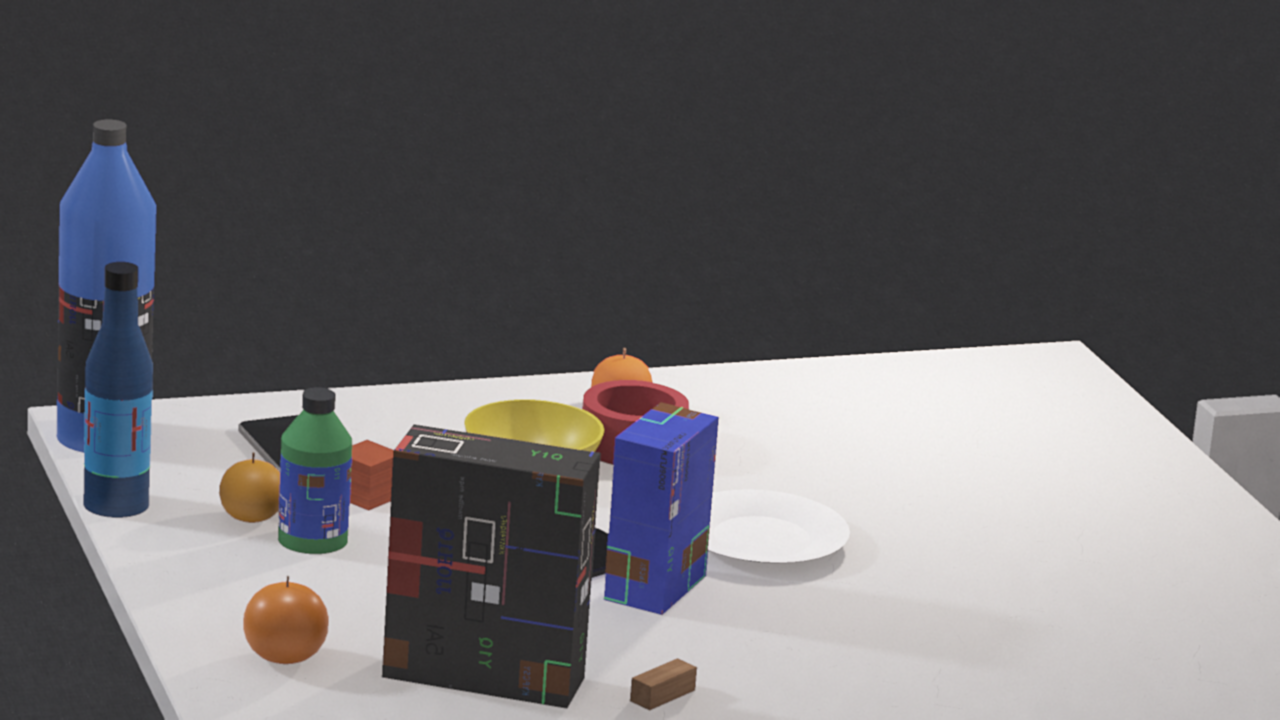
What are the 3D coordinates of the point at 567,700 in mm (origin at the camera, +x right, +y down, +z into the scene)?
(-60, 283, 3387)

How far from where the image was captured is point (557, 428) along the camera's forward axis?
12.731 ft

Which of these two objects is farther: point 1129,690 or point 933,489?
point 933,489

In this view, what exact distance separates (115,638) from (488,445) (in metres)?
2.109

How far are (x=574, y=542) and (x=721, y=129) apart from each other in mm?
4199

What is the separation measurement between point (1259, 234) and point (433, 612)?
157.51 inches

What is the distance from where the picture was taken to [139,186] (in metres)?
3.745

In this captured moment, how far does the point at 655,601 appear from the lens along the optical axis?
3568 mm

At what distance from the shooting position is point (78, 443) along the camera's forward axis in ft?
12.497

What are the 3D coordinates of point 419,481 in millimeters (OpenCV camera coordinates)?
(-181, 100, 3347)

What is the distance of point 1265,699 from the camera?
3.499 meters

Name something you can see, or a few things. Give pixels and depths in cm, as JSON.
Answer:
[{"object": "box", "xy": [490, 565], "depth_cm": 335.9}]

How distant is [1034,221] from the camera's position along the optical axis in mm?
7141

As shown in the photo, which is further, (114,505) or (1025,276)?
(1025,276)

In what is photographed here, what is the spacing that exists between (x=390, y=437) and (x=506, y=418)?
0.374 feet

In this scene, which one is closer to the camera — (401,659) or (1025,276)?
(401,659)

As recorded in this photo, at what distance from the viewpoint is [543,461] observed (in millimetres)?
3341

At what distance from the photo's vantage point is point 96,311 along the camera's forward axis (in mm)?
3755
